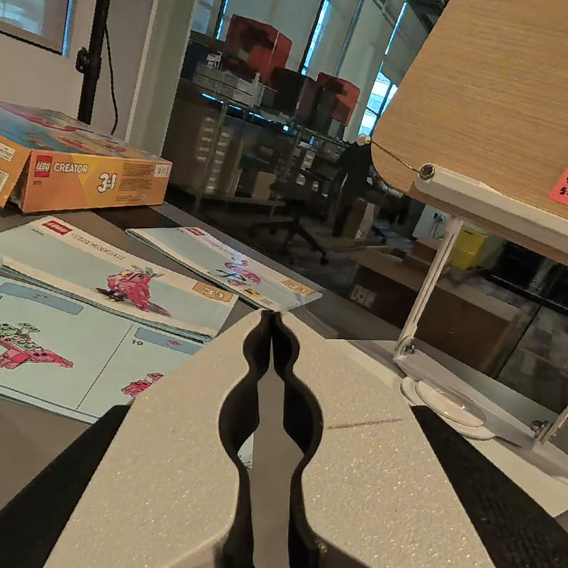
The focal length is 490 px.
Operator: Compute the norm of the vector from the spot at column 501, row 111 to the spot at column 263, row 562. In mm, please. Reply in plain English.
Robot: From the spot at column 501, row 111 to the spot at column 263, row 562 it is 355 millimeters.
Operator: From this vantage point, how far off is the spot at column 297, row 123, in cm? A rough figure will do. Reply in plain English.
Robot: The camera sees the spot at column 297, row 123 at a depth of 486 centimeters.
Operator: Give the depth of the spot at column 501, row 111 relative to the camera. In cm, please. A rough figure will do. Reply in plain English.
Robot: The spot at column 501, row 111 is at a depth of 39 centimeters.
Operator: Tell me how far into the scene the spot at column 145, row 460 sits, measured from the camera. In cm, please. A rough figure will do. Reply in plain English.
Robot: The spot at column 145, row 460 appears at a camera distance of 8 centimeters.
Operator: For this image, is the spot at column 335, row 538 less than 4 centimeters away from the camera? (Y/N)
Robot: N
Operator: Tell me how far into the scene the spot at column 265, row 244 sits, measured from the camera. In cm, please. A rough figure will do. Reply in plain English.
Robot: Looking through the camera, the spot at column 265, row 244 is about 394 centimeters away.
